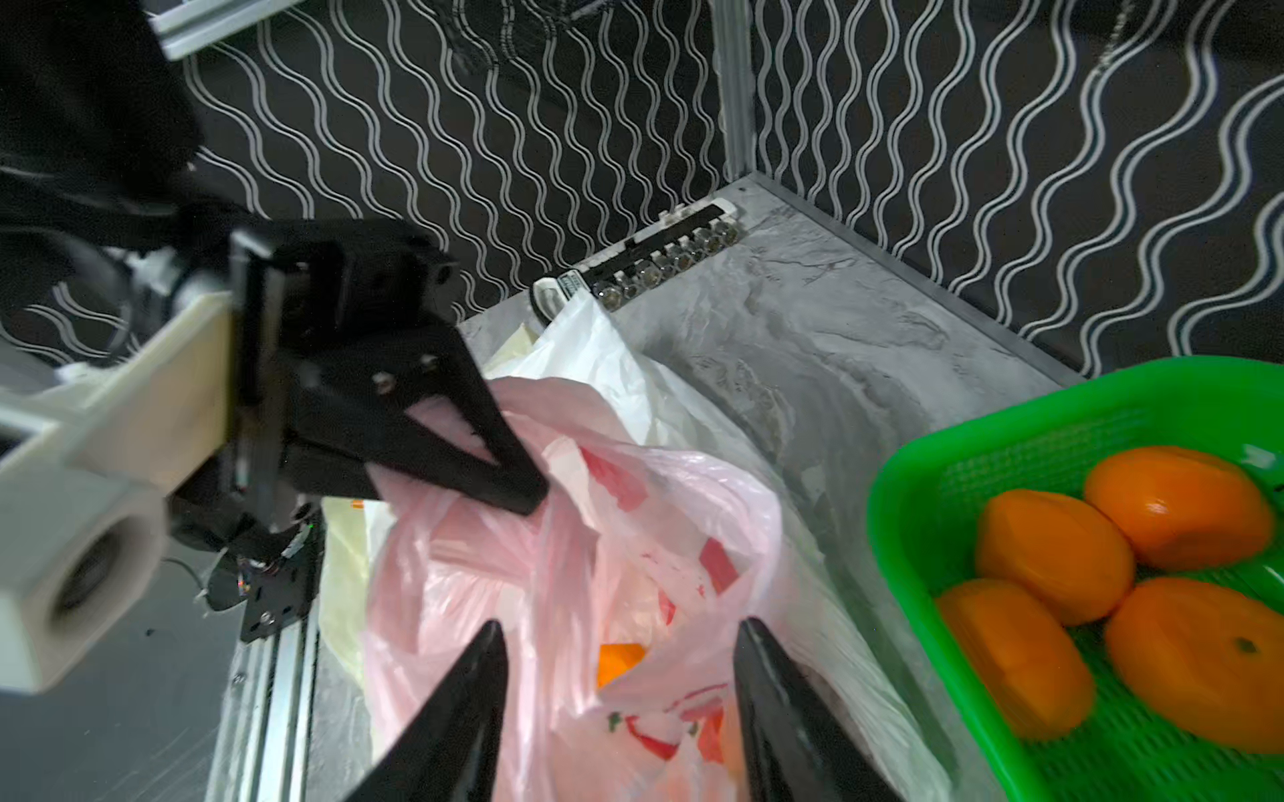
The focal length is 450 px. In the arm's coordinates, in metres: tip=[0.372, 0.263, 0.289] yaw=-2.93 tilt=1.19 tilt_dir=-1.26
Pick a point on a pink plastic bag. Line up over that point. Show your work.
Pink plastic bag: at (483, 566)
Spot straight below the gripper: (720, 761)
Error right in the image ≈ -0.054 m
Error up in the image ≈ 0.031 m
Image right, in the arm's axes = (cos(yaw), sin(yaw)) = (cos(-2.93), sin(-2.93)) = (-0.978, -0.210)
Image up, in the arm's axes = (-sin(yaw), cos(yaw)) = (0.210, -0.978)
Move = error right × image right + error up × image up = -0.054 × (-0.978, -0.210) + 0.031 × (0.210, -0.978) = (0.059, -0.019) m
Target = tip + move = (0.372, 0.263) + (0.059, -0.019) = (0.431, 0.244) m
Distance to move = √(0.059² + (-0.019)²) = 0.062 m
Lined up before moving (within 0.02 m)? 0.062 ≥ 0.02, so no
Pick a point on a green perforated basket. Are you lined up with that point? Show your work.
Green perforated basket: at (916, 539)
Spot straight below the gripper: (720, 761)
Error right in the image ≈ 0.149 m
Error up in the image ≈ 0.107 m
Image right, in the arm's axes = (cos(yaw), sin(yaw)) = (cos(-2.93), sin(-2.93)) = (-0.978, -0.210)
Image up, in the arm's axes = (-sin(yaw), cos(yaw)) = (0.210, -0.978)
Move = error right × image right + error up × image up = 0.149 × (-0.978, -0.210) + 0.107 × (0.210, -0.978) = (-0.123, -0.136) m
Target = tip + move = (0.372, 0.263) + (-0.123, -0.136) = (0.249, 0.127) m
Distance to move = √((-0.123)² + (-0.136)²) = 0.183 m
Lined up (within 0.02 m)? 0.183 ≥ 0.02, so no
